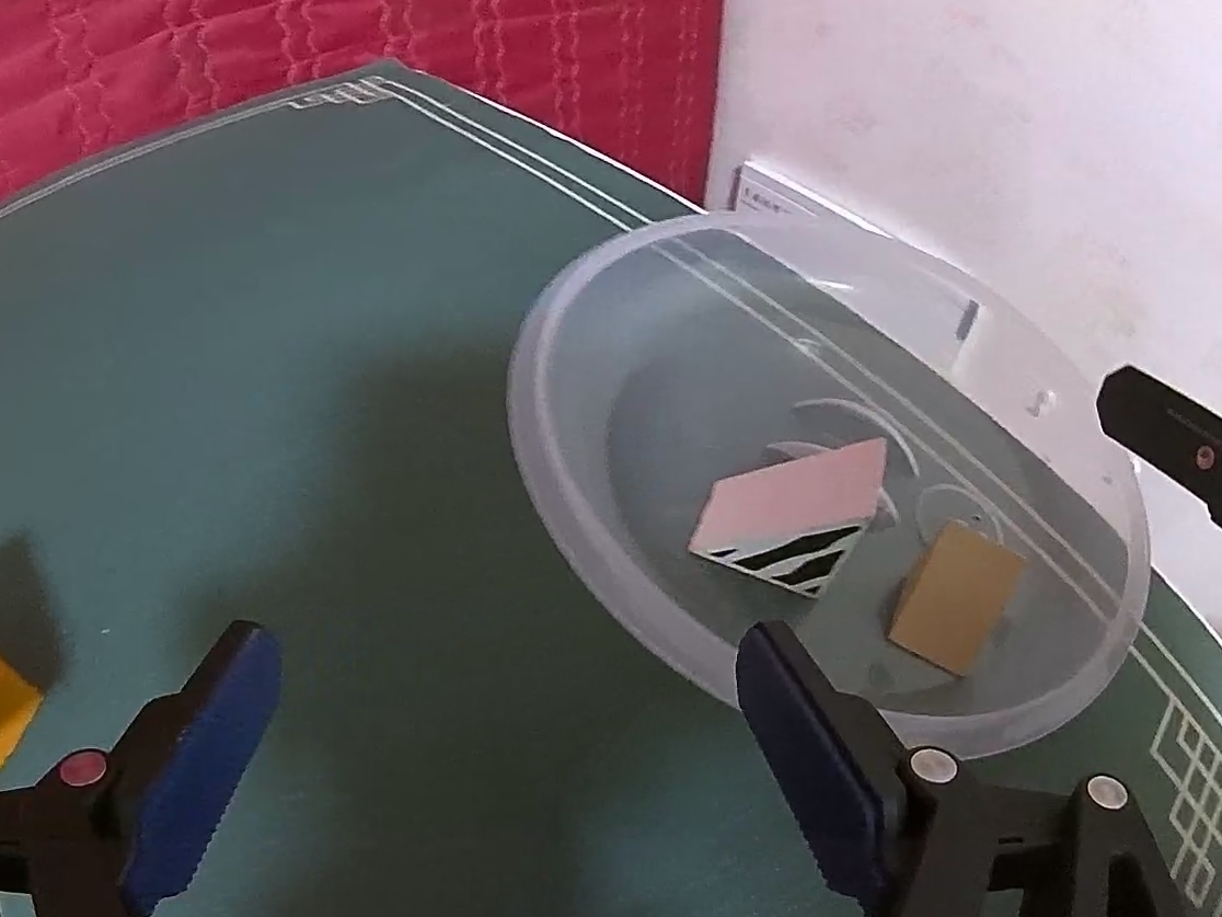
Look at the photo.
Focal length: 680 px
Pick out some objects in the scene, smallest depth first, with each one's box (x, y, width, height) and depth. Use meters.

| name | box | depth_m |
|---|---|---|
| tan wooden block | [889, 521, 137, 156] | 0.159 |
| clear plastic bowl | [509, 214, 642, 544] | 0.245 |

